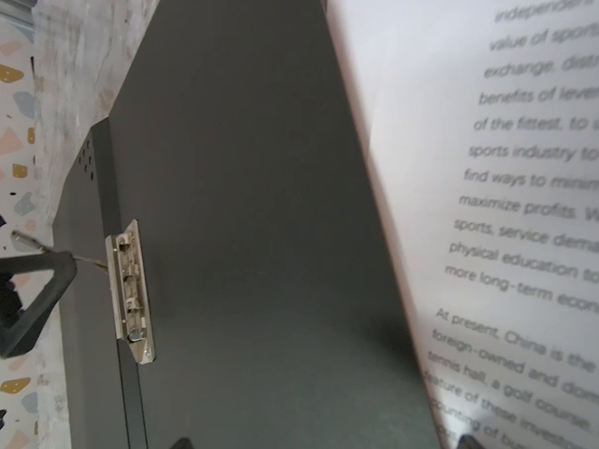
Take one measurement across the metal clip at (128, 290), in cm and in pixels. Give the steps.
Physical size: about 9.3 cm
Edges: (121, 233), (138, 363)
Size in pixels = sqrt((138 - 121)^2 + (363 - 233)^2) = 131 px
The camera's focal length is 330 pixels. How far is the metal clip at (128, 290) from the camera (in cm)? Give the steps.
Distance from the camera = focal length * physical size / size in pixels = 330 * 9.3 / 131 = 23.4 cm
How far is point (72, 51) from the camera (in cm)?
36.9
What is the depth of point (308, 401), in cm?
13.4
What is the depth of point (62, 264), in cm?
21.7
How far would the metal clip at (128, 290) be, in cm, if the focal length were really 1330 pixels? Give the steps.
Distance from the camera = focal length * physical size / size in pixels = 1330 * 9.3 / 131 = 94.4 cm
